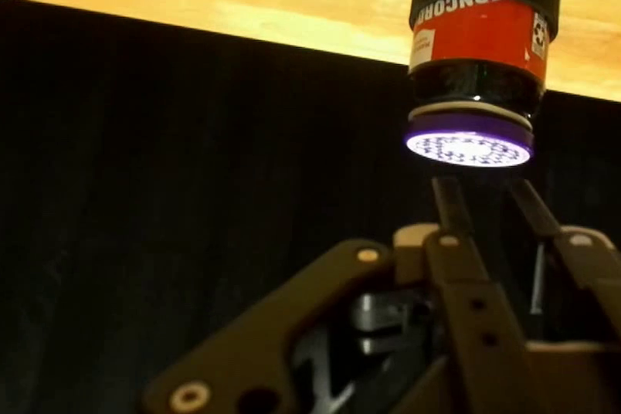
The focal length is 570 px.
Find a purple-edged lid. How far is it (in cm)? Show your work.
Location: (459, 138)
Opposite edges: (407, 130), (532, 147)
Span in pixels = sqrt((532 - 407)**2 + (147 - 130)**2) = 126 px
Real span ~ 6.1 cm
Depth = focal length * real span / span in pixels = 570 * 6.1 / 126 = 27.6 cm
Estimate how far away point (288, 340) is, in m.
0.094
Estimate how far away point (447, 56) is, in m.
0.272
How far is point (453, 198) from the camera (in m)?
0.153
